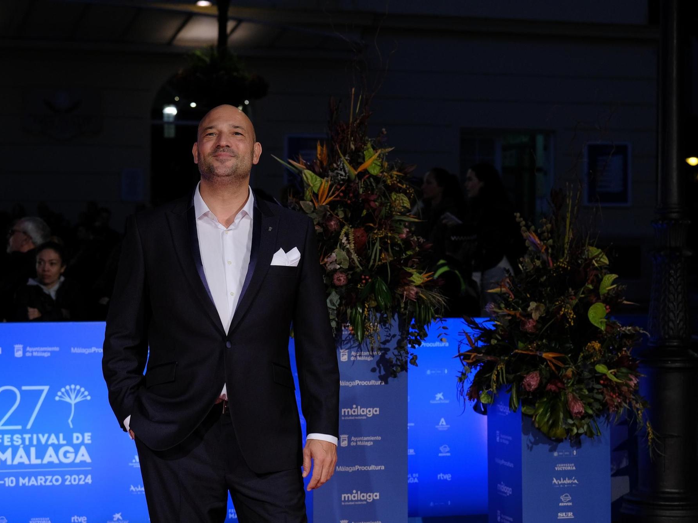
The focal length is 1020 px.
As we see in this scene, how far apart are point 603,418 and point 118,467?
8.08 feet

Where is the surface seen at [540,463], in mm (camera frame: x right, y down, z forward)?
(898, 948, 4778)

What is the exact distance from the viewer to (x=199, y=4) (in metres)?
15.0

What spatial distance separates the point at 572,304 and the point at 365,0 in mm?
12540

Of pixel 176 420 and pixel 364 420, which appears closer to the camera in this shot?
pixel 176 420

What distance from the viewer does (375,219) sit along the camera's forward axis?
185 inches

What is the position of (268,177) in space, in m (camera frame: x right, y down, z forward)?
(-1.27, -1.32, 16.08)

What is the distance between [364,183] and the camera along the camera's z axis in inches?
188

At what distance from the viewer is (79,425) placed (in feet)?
17.2

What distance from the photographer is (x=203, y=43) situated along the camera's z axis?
51.8ft

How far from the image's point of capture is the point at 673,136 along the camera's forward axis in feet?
18.6

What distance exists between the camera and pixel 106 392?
208 inches

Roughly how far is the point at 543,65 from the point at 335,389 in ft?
48.7

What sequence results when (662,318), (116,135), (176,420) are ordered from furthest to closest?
1. (116,135)
2. (662,318)
3. (176,420)

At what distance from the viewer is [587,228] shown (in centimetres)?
511

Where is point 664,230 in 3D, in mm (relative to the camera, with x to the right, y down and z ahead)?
(1736, -169, 5629)

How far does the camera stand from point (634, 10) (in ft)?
58.0

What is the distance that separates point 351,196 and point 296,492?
1.79 metres

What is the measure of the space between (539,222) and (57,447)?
108 inches

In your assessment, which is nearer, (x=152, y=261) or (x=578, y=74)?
(x=152, y=261)

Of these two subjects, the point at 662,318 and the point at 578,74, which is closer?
the point at 662,318

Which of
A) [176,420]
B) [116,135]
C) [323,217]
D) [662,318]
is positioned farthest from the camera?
[116,135]

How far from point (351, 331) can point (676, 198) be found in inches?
84.4
